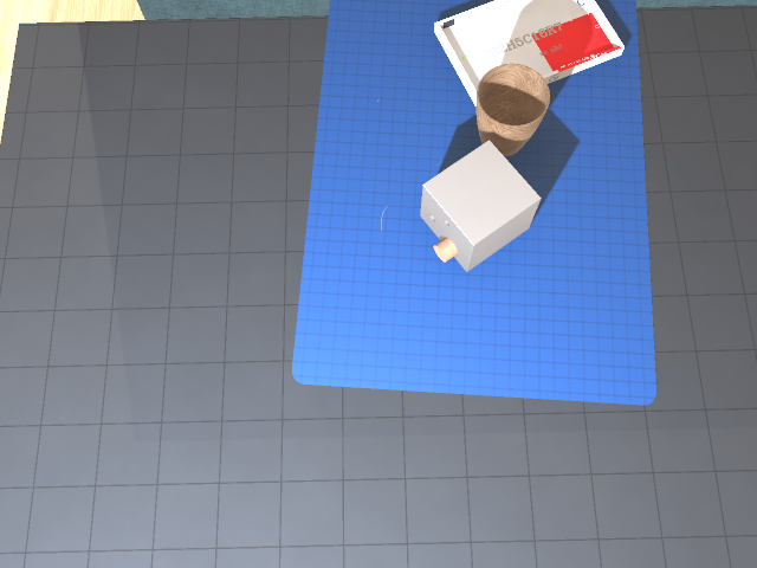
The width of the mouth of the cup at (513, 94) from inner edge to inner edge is 67 mm.
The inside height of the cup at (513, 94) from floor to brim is 78 mm.
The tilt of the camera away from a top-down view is 20 deg.
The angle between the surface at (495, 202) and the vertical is 90 deg.
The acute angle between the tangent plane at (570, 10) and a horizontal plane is 0 deg.
